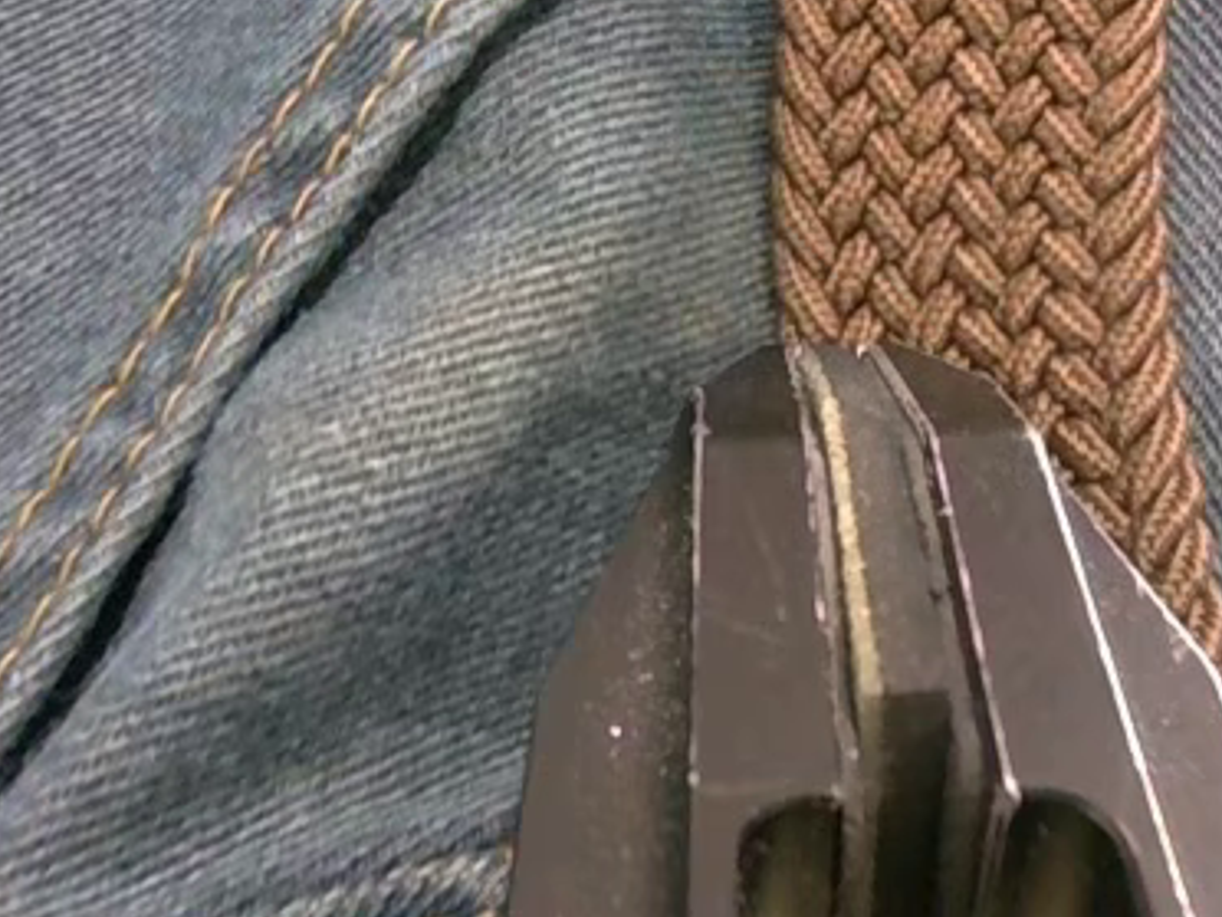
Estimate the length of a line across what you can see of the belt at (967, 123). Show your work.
Physical span ≈ 2.9 cm
Opposite edges: (773, 130), (1164, 116)
Span in the image = √((1164 − 773)² + (130 − 116)²) = 391 px
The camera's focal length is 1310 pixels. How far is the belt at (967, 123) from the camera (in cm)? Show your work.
Depth = focal length × physical span ÷ span in the image = 1310 × 2.9 ÷ 391 = 9.7 cm
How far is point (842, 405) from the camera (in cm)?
8.1
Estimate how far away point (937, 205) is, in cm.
9.6
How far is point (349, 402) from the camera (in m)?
0.08
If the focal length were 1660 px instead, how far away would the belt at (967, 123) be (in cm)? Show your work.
Depth = focal length × physical span ÷ span in the image = 1660 × 2.9 ÷ 391 = 12.3 cm
